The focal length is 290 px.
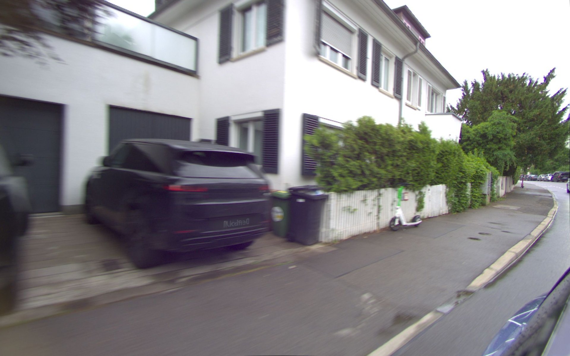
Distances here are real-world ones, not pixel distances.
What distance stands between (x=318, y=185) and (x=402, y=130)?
124 inches

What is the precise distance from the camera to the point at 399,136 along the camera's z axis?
7321 millimetres

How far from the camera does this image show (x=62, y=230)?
5.68 metres

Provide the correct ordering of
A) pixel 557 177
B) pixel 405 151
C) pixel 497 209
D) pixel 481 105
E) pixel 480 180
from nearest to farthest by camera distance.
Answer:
1. pixel 405 151
2. pixel 497 209
3. pixel 480 180
4. pixel 481 105
5. pixel 557 177

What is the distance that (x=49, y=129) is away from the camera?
22.6ft

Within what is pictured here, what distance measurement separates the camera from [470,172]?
1083cm

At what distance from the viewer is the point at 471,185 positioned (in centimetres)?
1205

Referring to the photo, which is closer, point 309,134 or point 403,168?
point 309,134

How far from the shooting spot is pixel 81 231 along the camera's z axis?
18.6ft

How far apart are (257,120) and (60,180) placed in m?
5.04

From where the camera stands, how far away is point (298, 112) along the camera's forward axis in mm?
7315

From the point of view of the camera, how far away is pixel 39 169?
6772 millimetres

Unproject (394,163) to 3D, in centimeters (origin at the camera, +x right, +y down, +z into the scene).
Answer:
(287, -26, 744)

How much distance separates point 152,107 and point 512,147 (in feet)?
69.1

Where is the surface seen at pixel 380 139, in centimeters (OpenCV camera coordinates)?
(226, -77, 669)

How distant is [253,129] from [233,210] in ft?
14.2

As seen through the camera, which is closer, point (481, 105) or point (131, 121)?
point (131, 121)

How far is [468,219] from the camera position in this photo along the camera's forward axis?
904 cm

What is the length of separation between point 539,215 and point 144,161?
1257 centimetres

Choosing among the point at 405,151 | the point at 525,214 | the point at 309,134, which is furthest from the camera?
the point at 525,214

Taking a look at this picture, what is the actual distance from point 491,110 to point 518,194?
5916 mm

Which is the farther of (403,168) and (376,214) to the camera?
(403,168)

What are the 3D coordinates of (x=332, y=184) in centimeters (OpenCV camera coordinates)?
(108, 21, 620)
